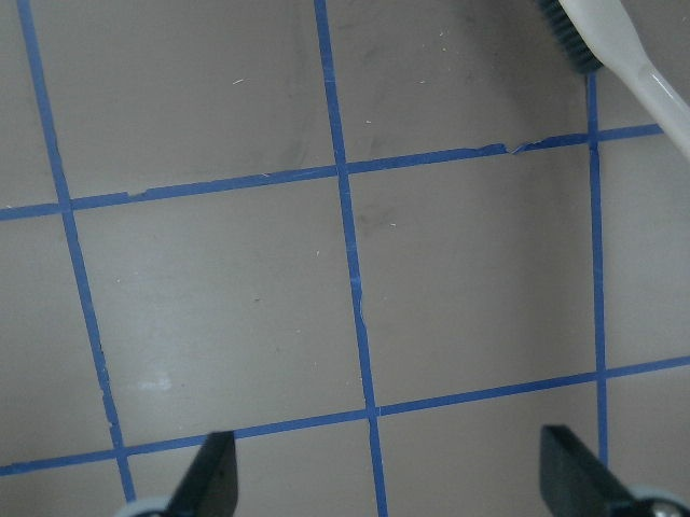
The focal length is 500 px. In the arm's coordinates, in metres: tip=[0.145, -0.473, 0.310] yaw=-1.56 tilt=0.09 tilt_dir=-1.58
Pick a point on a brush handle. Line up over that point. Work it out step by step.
Brush handle: at (652, 91)
Going straight down, the gripper lands at: (332, 287)
Offset right in the image: about 0.258 m
Offset up in the image: about 0.161 m
Image right, in the arm's axes = (cos(yaw), sin(yaw)) = (cos(-1.56), sin(-1.56)) = (0.011, -1.000)
Image up, in the arm's axes = (-sin(yaw), cos(yaw)) = (1.000, 0.011)
Move = offset right * image right + offset up * image up = 0.258 * (0.011, -1.000) + 0.161 * (1.000, 0.011) = (0.164, -0.256) m
Goal = tip + move = (0.145, -0.473) + (0.164, -0.256) = (0.309, -0.729) m
Distance to move = sqrt(0.164^2 + (-0.256)^2) = 0.304 m
Lined up before the move (within 0.02 m)? 0.304 >= 0.02, so no
